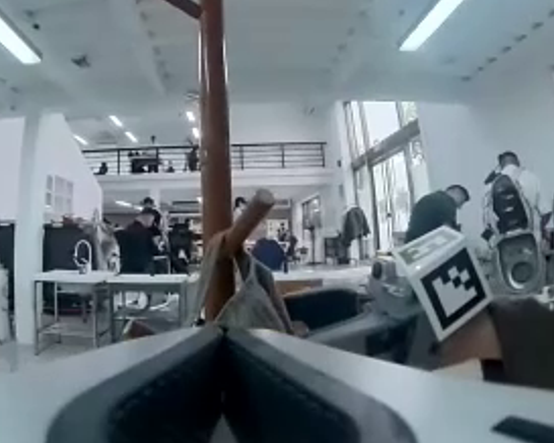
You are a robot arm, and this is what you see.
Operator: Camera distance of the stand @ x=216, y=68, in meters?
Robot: 0.306 m
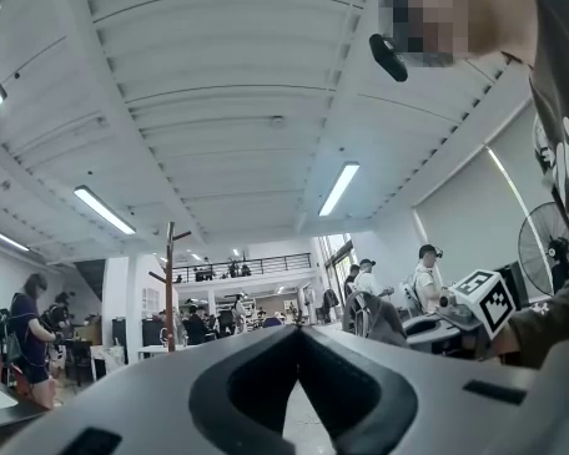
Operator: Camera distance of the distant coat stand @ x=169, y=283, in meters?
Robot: 0.787 m
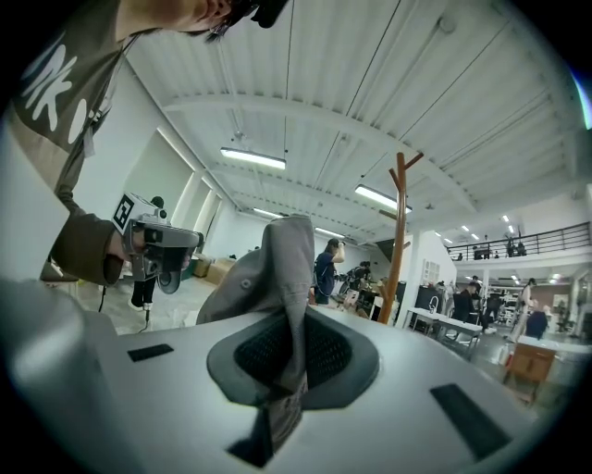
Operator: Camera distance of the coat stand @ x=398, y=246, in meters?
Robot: 0.405 m
